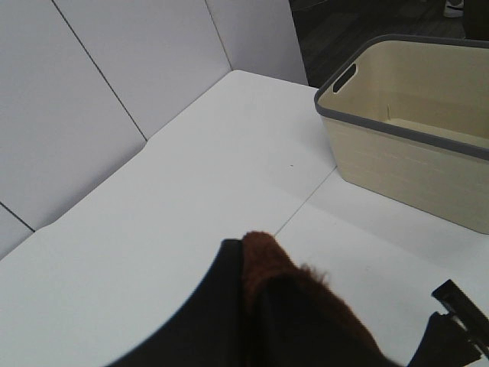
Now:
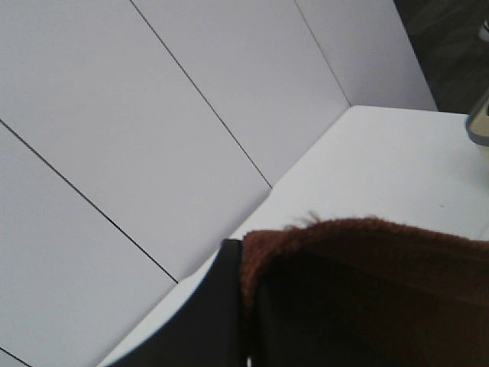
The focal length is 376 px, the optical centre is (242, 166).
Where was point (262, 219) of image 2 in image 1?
[132, 171]
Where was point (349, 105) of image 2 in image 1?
[231, 68]
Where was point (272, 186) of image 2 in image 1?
[147, 139]
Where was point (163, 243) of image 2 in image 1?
[17, 189]
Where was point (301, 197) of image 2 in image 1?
[175, 152]
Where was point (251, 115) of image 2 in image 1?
[129, 62]
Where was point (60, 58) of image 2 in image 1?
out of view
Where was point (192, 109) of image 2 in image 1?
[60, 45]
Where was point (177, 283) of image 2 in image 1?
[33, 232]
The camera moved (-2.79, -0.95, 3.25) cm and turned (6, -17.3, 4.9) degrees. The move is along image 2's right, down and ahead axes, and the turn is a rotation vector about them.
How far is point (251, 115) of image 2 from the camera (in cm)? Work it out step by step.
Match in image 1: (129, 62)
Lens distortion: small
With the camera's turn undone = (129, 62) rotated by (-6, 17.3, -4.9) degrees = (241, 112)
Shift in x = 241 - 251 = -10 px
Pixels from centre = 241 - 242 = -1 px
Depth = (focal length × move right - pixels from centre × move ahead) / shift = (376 × (-2.79) - (-1) × 3.25) / (-10) = (-1049.04 - (-3.25)) / (-10) = -1045.79 / (-10) = 104.6 cm
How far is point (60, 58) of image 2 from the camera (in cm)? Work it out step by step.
Match in image 1: out of view, so can't triangulate
Estimated depth ≈ 78.2 cm
